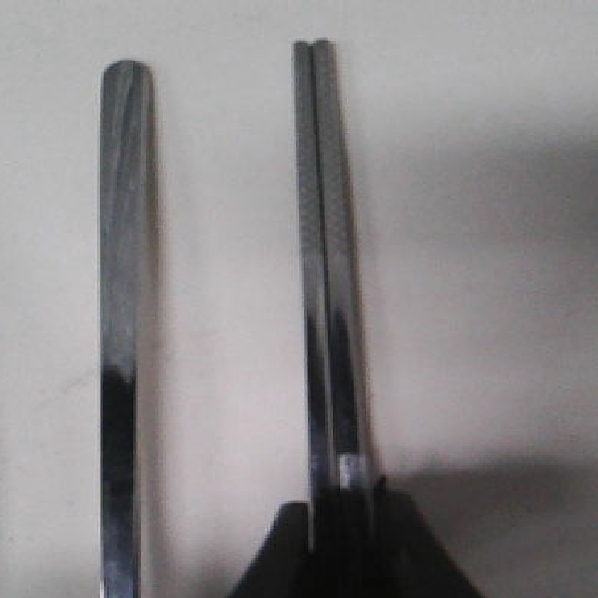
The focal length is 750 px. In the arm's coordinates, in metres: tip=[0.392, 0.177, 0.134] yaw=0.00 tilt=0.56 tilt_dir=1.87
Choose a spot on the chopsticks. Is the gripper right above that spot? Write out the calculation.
Chopsticks: at (325, 261)
Where the gripper would land: (355, 555)
Error right in the picture ≈ -0.006 m
Error up in the picture ≈ 0.050 m
Picture right, in the arm's axes = (cos(yaw), sin(yaw)) = (cos(0.00), sin(0.00)) = (1.000, 0.000)
Picture up, in the arm's axes = (-sin(yaw), cos(yaw)) = (0.000, 1.000)
Move = error right × picture right + error up × picture up = -0.006 × (1.000, 0.000) + 0.050 × (0.000, 1.000) = (-0.006, 0.050) m
Goal = tip + move = (0.392, 0.177) + (-0.006, 0.050) = (0.386, 0.227) m
Length of the move = √((-0.006)² + 0.050²) = 0.050 m
Lined up (within 0.02 m)? 0.050 ≥ 0.02, so no
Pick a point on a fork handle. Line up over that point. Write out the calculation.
Fork handle: at (120, 370)
Where the gripper would land: (355, 555)
Error right in the picture ≈ -0.044 m
Error up in the picture ≈ 0.032 m
Picture right, in the arm's axes = (cos(yaw), sin(yaw)) = (cos(0.00), sin(0.00)) = (1.000, 0.000)
Picture up, in the arm's axes = (-sin(yaw), cos(yaw)) = (0.000, 1.000)
Move = error right × picture right + error up × picture up = -0.044 × (1.000, 0.000) + 0.032 × (0.000, 1.000) = (-0.044, 0.032) m
Goal = tip + move = (0.392, 0.177) + (-0.044, 0.032) = (0.348, 0.209) m
Length of the move = √((-0.044)² + 0.032²) = 0.054 m
Lined up to begin with (within 0.02 m)? 0.054 ≥ 0.02, so no
